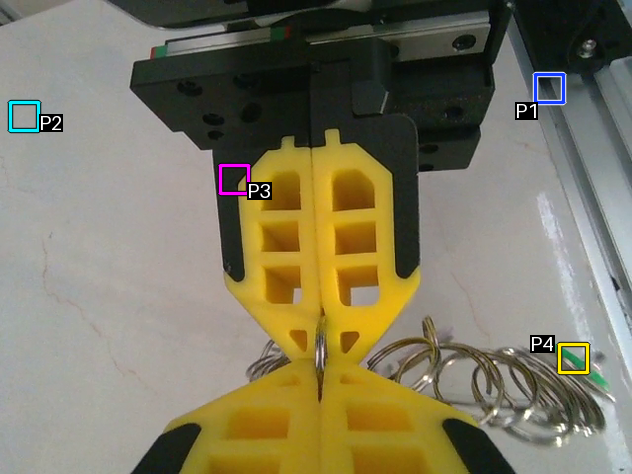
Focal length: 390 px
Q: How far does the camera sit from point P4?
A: 0.236 m
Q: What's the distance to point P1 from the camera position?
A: 0.309 m
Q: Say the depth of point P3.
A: 0.102 m
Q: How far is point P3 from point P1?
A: 0.312 m
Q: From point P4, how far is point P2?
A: 0.649 m
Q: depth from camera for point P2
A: 0.506 m
